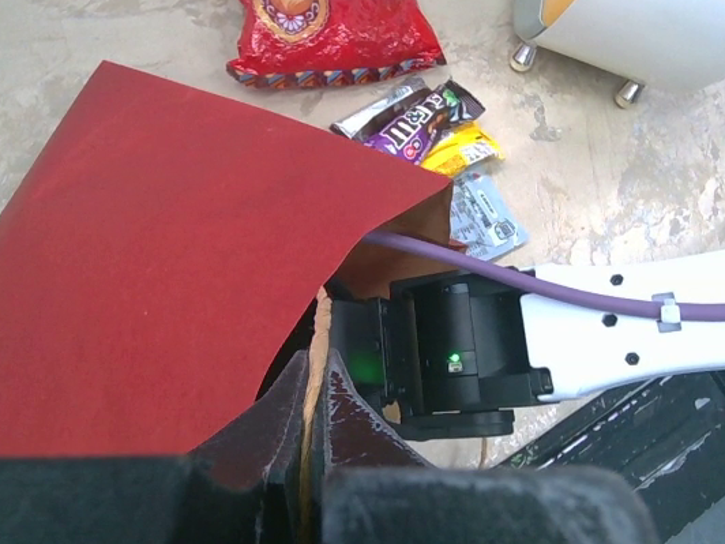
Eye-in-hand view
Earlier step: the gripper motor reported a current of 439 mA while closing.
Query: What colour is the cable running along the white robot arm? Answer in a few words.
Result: Purple
Query: What distance separates the spot at (622, 195) from the camera in centimeters?
Result: 55.4
Query: Does the camera see the silver foil pack @ (488, 212) from a shorter distance than the spot at (282, 391)?
Result: No.
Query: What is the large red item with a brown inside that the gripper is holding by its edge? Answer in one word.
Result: Bag
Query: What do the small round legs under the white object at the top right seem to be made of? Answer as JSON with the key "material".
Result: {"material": "metal"}
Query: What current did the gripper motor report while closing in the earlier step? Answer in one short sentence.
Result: The gripper motor reported a current of 439 mA.
Query: Camera-to-spot at (568, 145) range in centimeters?
Result: 55.6
Query: Along the viewing direction, how far away is the spot at (630, 394) in centimeters?
Result: 49.9
